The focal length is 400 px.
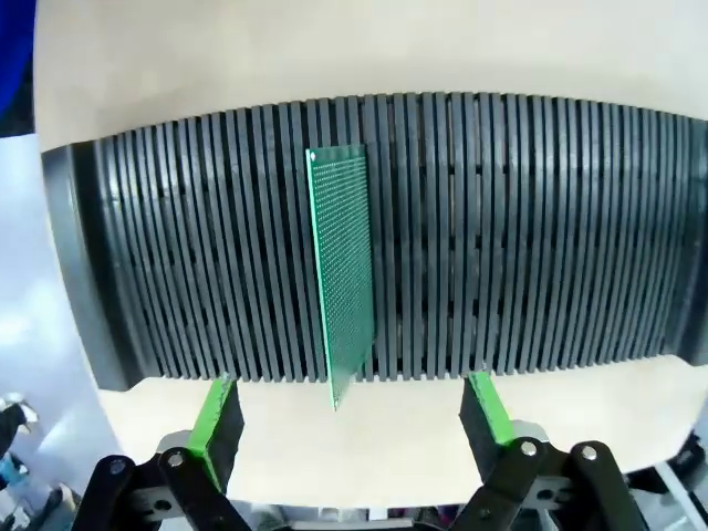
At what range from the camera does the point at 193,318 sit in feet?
0.844

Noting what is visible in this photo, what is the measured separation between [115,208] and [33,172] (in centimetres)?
144.2

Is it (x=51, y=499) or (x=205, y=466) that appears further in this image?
(x=51, y=499)

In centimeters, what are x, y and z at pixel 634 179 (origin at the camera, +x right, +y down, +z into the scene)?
(18.3, -6.0, 21.0)

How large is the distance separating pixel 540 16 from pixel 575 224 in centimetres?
13.9

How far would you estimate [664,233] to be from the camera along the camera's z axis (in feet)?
0.716

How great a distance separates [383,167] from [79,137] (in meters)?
0.231

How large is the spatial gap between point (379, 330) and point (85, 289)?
202 mm

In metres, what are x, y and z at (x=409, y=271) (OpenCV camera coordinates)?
(0.034, 0.000, 0.241)

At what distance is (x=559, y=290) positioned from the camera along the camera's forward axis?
241 millimetres

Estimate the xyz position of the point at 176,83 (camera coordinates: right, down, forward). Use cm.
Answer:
(-11.9, -12.6, 23.0)

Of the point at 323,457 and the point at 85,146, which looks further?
the point at 323,457

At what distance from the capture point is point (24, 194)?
1177 mm

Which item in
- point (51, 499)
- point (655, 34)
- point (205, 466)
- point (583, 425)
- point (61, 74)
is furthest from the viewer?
point (51, 499)

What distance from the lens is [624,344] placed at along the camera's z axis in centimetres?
24.9

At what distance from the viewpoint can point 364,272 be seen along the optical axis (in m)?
0.227

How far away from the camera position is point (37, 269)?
127.8 centimetres

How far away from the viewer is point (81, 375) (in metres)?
1.429

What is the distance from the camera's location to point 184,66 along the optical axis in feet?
0.742

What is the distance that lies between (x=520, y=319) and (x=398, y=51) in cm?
18.7

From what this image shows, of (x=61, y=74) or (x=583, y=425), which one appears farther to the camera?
(x=583, y=425)

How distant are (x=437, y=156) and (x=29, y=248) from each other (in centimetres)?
171.6

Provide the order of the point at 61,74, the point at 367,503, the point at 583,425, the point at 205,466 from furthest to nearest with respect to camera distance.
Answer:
the point at 367,503
the point at 583,425
the point at 61,74
the point at 205,466
